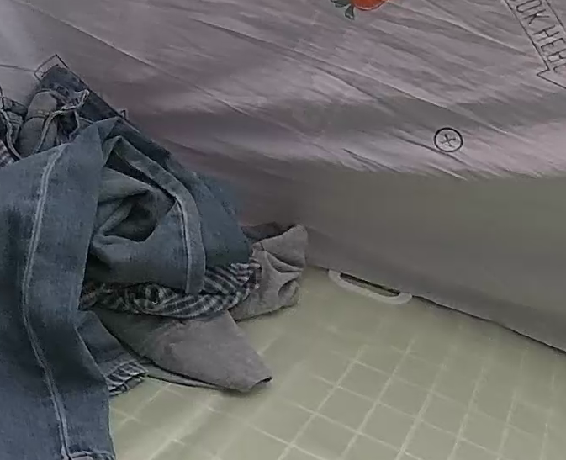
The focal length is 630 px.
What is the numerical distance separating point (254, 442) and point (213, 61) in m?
0.417

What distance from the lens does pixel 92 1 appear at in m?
0.637

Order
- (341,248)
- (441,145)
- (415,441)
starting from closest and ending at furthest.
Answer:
(415,441), (441,145), (341,248)

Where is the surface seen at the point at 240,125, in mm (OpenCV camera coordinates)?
(-43, -116, 692)

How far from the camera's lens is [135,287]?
495 millimetres

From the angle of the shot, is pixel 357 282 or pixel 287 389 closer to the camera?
pixel 287 389

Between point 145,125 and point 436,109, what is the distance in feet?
1.057

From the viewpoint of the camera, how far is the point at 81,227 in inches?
18.25

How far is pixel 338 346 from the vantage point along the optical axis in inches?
23.07

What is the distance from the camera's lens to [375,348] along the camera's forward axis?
0.592m

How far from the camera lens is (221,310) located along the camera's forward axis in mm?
547

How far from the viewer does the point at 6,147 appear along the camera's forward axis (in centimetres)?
56.7

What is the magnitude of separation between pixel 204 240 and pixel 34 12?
1.092ft

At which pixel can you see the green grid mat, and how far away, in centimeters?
(276, 455), 43.6 centimeters

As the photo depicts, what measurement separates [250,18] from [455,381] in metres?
0.422

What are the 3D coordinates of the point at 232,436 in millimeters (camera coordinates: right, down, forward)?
(-35, 152, 446)

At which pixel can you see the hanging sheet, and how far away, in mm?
[233, 8], 657 mm

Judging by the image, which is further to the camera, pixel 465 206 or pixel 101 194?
pixel 465 206

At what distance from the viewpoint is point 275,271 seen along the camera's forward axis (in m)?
0.621
